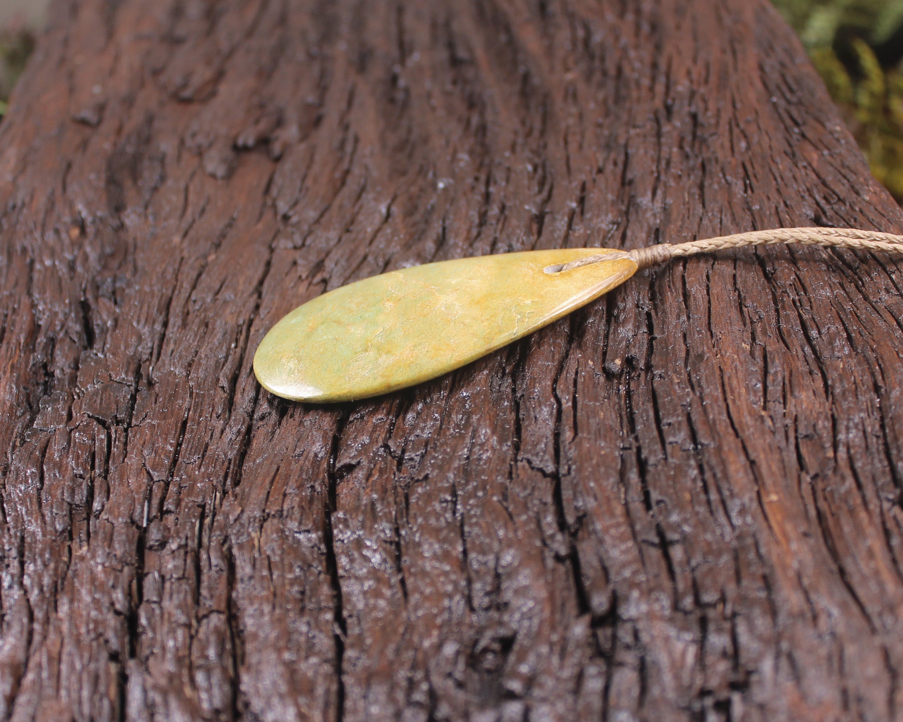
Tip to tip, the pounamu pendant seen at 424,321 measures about 6 centimeters.
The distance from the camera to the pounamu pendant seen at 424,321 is 14 centimeters.
